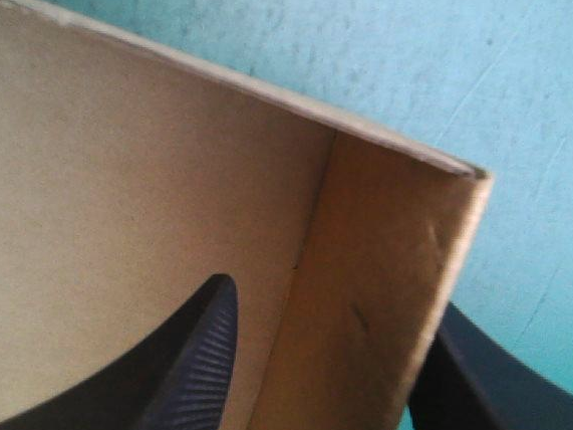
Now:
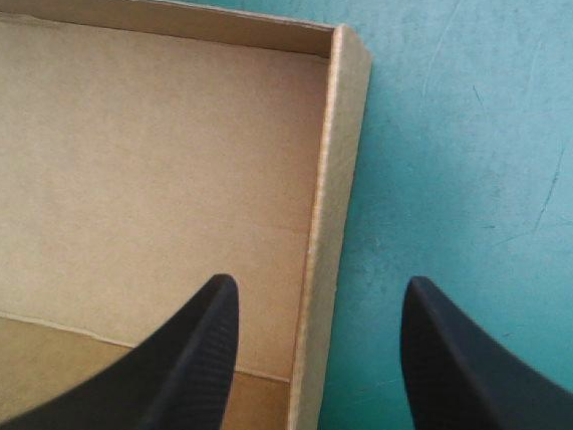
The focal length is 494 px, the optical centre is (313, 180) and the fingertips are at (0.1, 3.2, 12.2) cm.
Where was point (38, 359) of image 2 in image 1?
out of view
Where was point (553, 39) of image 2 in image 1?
out of view
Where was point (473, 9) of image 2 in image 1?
[500, 83]
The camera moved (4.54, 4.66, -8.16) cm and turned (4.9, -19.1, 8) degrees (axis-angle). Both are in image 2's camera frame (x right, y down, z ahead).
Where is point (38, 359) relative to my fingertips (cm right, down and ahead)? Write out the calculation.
In image 1: out of view, so can't triangulate
Depth ~ 26.7 cm
Right of the camera ~ -14.7 cm
Down from the camera ~ 9.5 cm
Offset = (right, down, depth) - fingertips = (-14.7, 9.5, 26.7) - (0.1, 3.2, 12.2) = (-14.8, 6.3, 14.5) cm
If I closed now, would that point be between the fingertips? no
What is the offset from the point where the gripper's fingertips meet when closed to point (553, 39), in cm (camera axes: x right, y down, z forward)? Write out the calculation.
In image 1: out of view, so can't triangulate
Depth ~ 23.2 cm
Right of the camera ~ 11.1 cm
Down from the camera ~ -6.5 cm
Offset = (right, down, depth) - fingertips = (11.1, -6.5, 23.2) - (0.1, 3.2, 12.2) = (11.0, -9.7, 11.0) cm
If I closed now, would that point be between the fingertips? no
